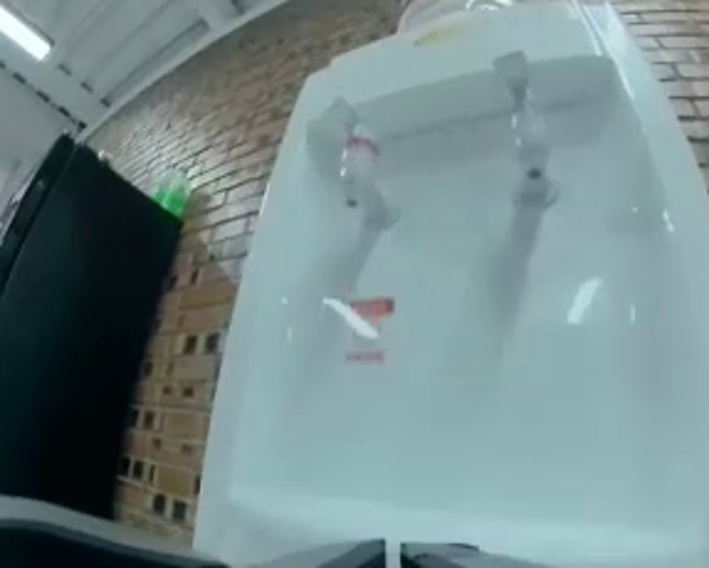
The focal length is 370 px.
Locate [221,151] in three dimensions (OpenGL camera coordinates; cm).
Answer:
(-41.6, 41.9, -115.0)

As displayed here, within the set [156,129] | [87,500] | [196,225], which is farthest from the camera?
[156,129]

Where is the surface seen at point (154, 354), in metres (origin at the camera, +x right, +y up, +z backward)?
(-0.496, -0.159, -0.861)

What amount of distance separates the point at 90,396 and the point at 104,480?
8.01 inches

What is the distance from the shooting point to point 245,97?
1264 millimetres

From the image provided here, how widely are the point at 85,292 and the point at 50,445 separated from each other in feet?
1.11

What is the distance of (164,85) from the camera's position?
194.8 centimetres

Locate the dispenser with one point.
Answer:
[475,351]

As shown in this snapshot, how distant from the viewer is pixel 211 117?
133.6 centimetres

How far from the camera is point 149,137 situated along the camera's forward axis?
1.62 meters

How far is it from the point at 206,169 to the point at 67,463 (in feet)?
2.93

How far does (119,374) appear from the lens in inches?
31.82

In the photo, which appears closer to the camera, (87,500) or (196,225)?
(87,500)

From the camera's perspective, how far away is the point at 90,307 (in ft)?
2.51

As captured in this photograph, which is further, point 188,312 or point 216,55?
point 216,55

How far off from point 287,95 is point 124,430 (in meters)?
1.04

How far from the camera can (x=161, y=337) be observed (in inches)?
34.40

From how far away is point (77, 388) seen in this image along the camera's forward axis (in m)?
0.71
